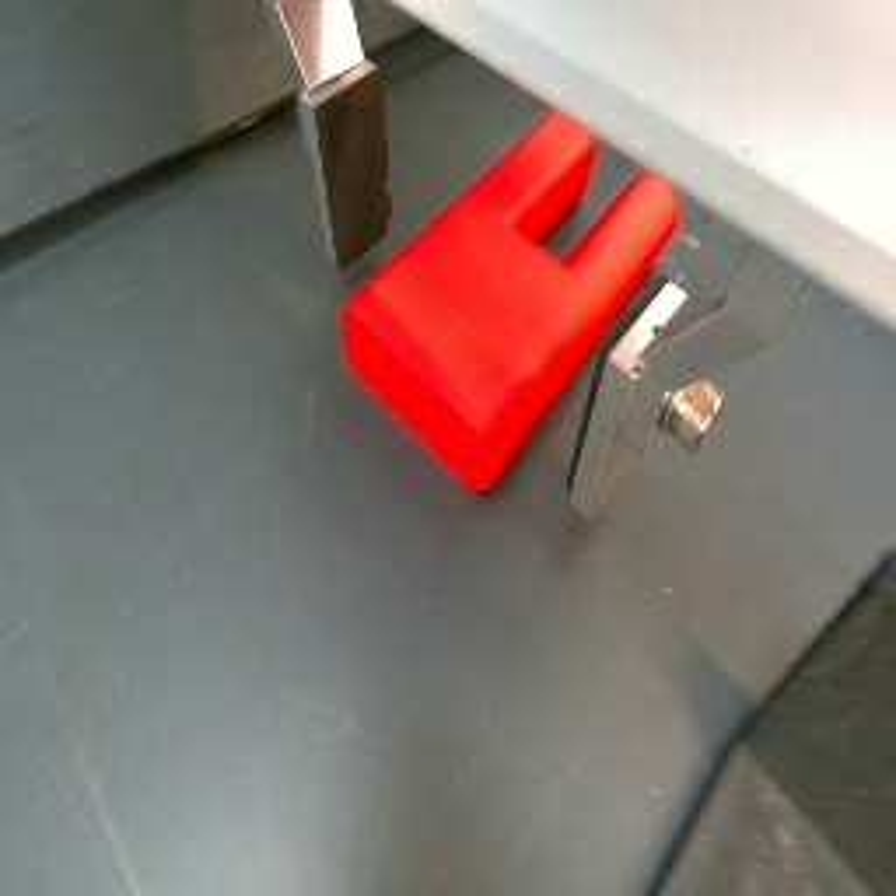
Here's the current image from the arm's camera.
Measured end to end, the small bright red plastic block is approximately 4.0 inches.
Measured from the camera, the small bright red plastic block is 5.5 inches away.
